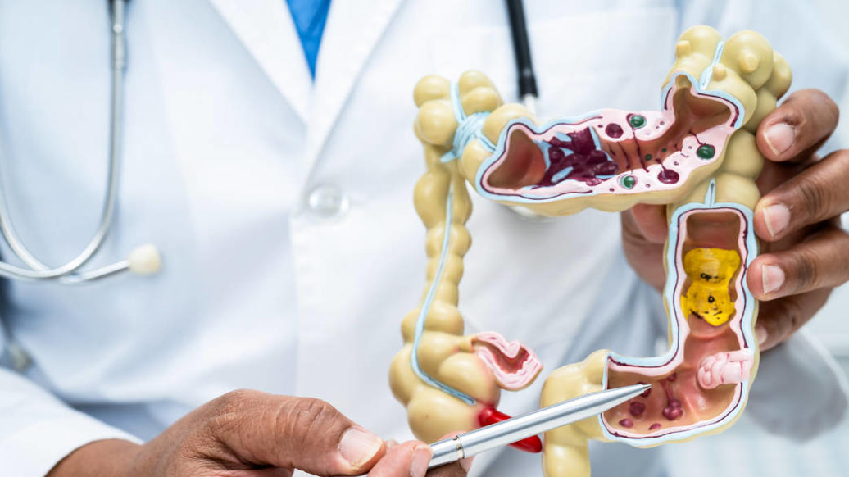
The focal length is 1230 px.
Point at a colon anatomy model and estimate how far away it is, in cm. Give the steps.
Location: (598, 177)
Endpoints: (439, 438), (736, 34)
Apparent span = sqrt((736 - 439)^2 + (438 - 34)^2) = 501 px
Physical span: about 17.8 cm
Distance from the camera = focal length * physical span / apparent span = 1230 * 17.8 / 501 = 43.7 cm
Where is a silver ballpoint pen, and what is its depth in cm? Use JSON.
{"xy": [456, 447], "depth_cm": 39.7}
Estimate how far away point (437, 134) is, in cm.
45.1
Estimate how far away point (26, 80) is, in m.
0.550
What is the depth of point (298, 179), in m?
0.547
